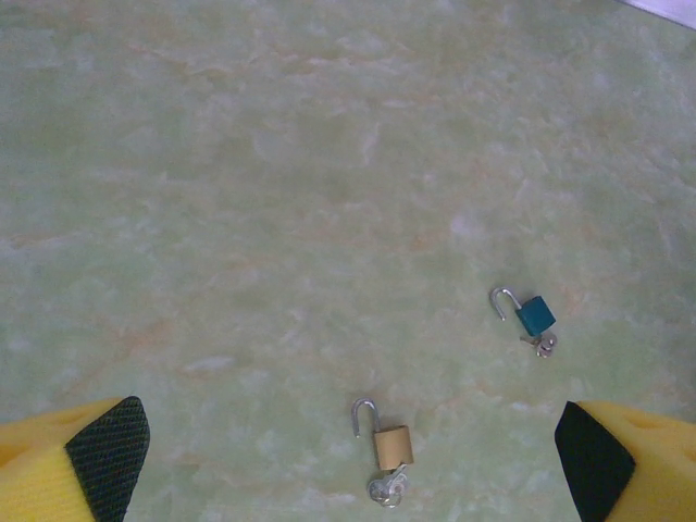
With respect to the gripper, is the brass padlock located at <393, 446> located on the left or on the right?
Right
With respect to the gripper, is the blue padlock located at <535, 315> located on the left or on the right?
Right
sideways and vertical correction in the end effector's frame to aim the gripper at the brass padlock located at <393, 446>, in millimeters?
27 millimeters to the right, 177 millimeters down
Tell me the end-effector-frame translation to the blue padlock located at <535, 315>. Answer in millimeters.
146 millimeters to the right, 133 millimeters down, 212 millimeters forward
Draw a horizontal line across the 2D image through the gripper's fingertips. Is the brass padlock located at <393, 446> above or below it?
Below
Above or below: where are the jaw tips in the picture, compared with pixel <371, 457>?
Above
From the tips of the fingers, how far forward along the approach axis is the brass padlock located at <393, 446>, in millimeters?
122 millimeters
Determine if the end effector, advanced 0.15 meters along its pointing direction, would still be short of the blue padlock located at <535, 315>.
Yes
